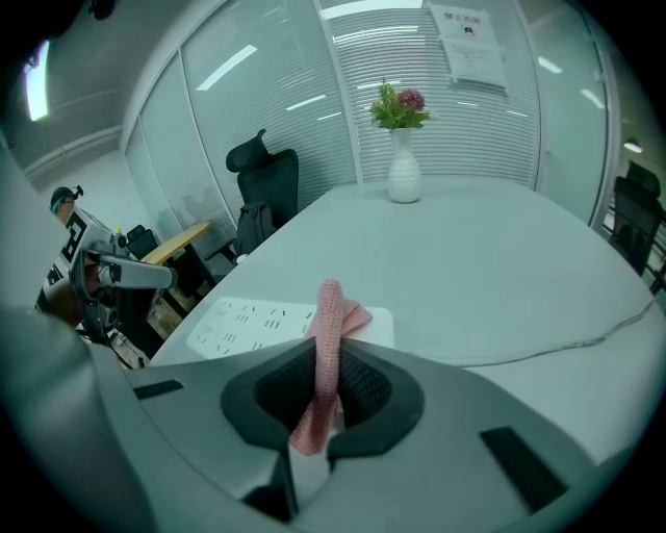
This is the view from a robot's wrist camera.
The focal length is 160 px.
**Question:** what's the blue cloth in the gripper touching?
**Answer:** the cloth in the gripper is pink, not blue, and it's hanging over the white panel with slots on the table.

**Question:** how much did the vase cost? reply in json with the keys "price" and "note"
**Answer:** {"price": null, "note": "can't tell the vase's price from a photo"}

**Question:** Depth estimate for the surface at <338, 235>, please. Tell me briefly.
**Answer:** Somewhere near 33.5 centimetres.

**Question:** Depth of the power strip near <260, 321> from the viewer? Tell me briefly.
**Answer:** Roughly 15.3 centimetres from the viewpoint.

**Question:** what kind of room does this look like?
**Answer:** it looks like an office or meeting room with glass partitions and blinds.

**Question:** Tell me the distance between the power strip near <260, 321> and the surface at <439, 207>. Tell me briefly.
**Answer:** Around 46.2 centimetres.

